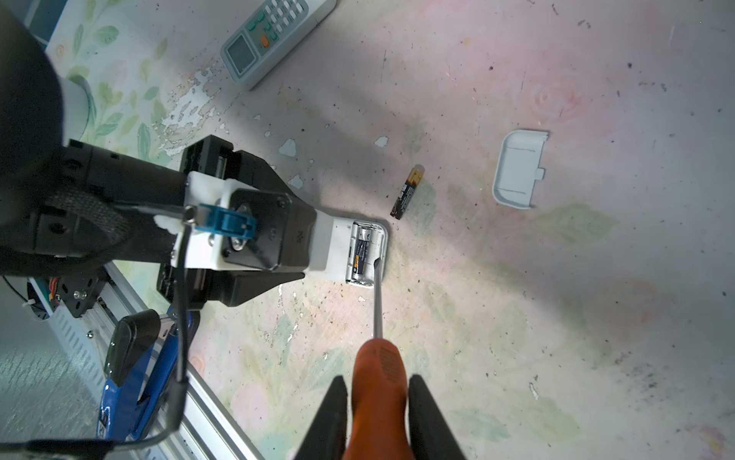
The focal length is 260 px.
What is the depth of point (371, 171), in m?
0.24
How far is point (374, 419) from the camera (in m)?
0.07
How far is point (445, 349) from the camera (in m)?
0.22
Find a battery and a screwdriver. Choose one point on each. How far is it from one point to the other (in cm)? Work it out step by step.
Battery: pixel (363, 232), depth ≈ 23.1 cm
Screwdriver: pixel (379, 439), depth ≈ 6.7 cm
Gap in the image plane ≈ 5.6 cm
Depth gap = 23.1 − 6.7 = 16.4 cm
Total distance = √(gap in the image plane² + depth gap²) = √(5.6² + 16.4²) = 17.3 cm
